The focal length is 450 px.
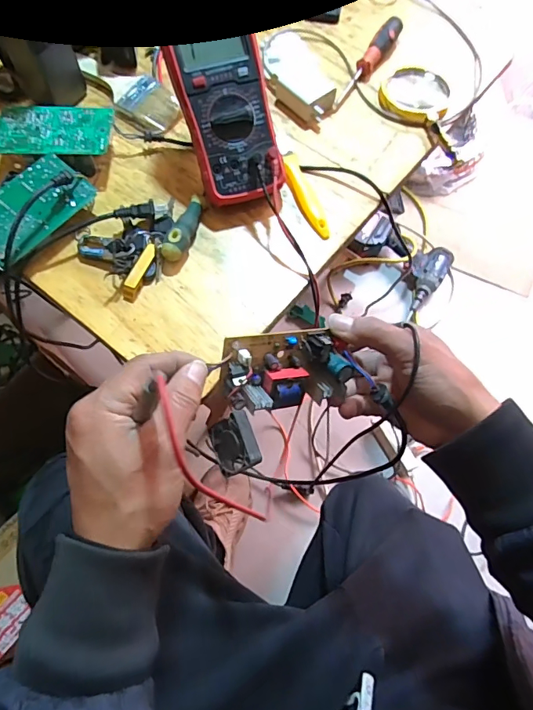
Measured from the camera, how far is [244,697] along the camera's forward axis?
0.383 metres

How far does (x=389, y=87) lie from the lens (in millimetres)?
569

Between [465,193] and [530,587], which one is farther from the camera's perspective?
[465,193]

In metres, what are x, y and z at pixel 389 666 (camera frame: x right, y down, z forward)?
(0.115, 0.292, 0.422)

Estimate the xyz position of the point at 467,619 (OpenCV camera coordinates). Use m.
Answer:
(0.214, 0.281, 0.480)

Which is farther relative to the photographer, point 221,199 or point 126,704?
point 221,199

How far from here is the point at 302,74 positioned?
559 mm

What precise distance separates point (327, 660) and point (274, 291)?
352 millimetres

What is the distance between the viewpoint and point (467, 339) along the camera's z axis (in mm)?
1208

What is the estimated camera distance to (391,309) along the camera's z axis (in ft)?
3.488

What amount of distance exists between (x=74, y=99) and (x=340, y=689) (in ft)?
2.259

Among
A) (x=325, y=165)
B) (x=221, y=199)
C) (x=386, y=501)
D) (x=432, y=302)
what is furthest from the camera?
(x=432, y=302)

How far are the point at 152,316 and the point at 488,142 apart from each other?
116.5 cm

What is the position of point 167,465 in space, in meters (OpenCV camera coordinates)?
(-0.058, 0.065, 0.262)

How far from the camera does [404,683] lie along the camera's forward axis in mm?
414

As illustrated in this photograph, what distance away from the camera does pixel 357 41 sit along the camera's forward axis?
23.79 inches

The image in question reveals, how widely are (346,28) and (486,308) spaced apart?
2.607ft

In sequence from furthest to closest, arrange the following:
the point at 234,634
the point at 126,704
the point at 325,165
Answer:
1. the point at 325,165
2. the point at 234,634
3. the point at 126,704

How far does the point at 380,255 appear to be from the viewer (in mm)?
1080

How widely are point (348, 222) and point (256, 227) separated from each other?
0.101 m

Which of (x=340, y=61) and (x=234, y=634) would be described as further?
(x=340, y=61)

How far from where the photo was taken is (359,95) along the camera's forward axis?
570 millimetres

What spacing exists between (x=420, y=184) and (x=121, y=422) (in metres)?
1.145
